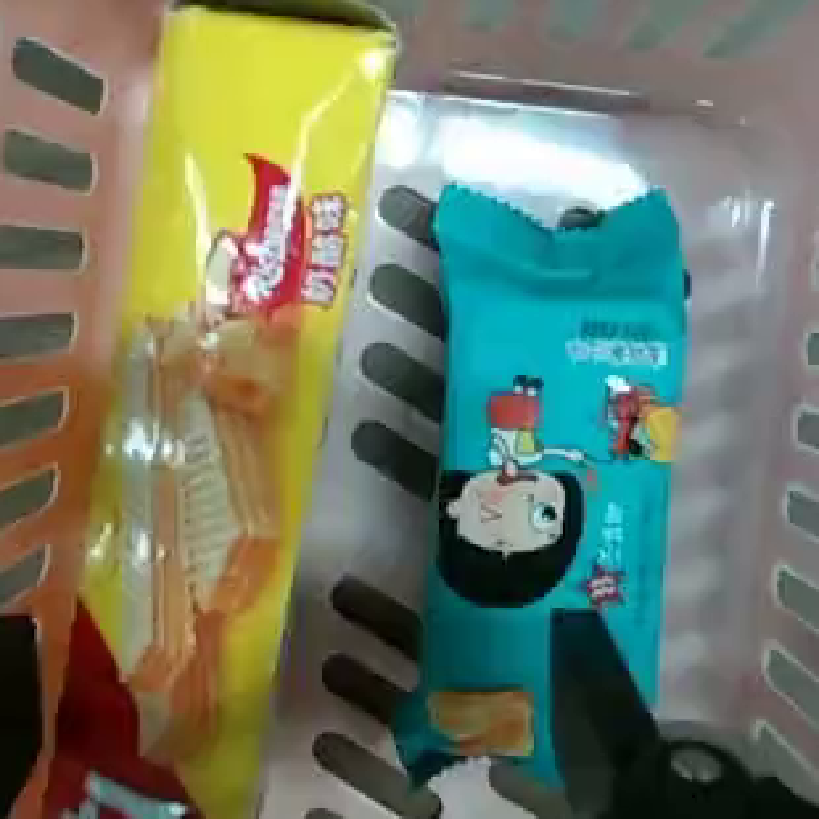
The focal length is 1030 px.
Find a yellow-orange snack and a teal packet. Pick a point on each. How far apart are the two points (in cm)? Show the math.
Yellow-orange snack: at (276, 64), depth ≈ 14.3 cm
Teal packet: at (569, 334), depth ≈ 20.1 cm
Gap across the image ≈ 6.7 cm
Depth gap = 20.1 − 14.3 = 5.8 cm
Straight-line distance = √(gap across the image² + depth gap²) = √(6.7² + 5.8²) = 8.9 cm
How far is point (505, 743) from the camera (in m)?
0.197
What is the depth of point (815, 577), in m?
0.200
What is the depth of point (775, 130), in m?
0.222
